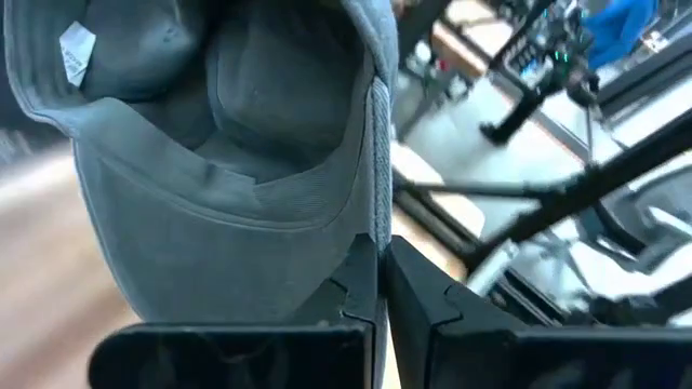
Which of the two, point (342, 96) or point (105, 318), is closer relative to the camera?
point (342, 96)

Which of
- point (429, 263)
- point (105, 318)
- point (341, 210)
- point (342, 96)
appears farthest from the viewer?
point (105, 318)

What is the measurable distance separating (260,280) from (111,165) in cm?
8.1

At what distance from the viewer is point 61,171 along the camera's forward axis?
17.32 inches

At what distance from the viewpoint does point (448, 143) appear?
8.952 feet

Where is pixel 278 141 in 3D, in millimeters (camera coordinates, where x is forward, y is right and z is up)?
(171, -34, 28)

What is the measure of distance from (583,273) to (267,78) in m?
2.809

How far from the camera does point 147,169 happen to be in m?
0.153

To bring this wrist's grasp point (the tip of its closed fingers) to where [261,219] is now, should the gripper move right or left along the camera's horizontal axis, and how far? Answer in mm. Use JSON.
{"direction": "left", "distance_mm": 48}

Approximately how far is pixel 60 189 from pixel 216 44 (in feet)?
1.269

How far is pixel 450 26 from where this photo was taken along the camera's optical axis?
5.147 ft

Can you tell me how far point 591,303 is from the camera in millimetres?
702

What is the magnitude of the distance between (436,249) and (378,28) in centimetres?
63.5

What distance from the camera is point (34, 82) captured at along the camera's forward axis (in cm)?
15.8

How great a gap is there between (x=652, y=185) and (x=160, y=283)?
2.844m

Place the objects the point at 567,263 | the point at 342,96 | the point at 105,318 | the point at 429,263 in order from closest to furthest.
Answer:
the point at 429,263
the point at 342,96
the point at 105,318
the point at 567,263

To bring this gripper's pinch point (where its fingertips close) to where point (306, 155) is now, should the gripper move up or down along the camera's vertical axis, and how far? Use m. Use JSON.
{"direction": "up", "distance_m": 0.040}

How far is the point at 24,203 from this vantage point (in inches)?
15.74

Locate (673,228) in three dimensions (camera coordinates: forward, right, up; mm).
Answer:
(1911, 1792, -171)

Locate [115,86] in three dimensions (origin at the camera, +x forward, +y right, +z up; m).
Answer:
(0.170, -0.114, 0.054)

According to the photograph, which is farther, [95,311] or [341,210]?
[95,311]

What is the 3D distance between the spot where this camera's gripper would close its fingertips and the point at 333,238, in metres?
0.033

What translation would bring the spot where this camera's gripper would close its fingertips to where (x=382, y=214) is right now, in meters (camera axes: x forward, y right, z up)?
(-0.008, 0.000, 0.014)

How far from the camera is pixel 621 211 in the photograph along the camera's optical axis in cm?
204.7

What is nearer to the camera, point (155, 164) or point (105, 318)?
point (155, 164)

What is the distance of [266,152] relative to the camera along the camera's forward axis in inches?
6.81

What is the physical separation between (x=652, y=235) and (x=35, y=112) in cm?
262.6
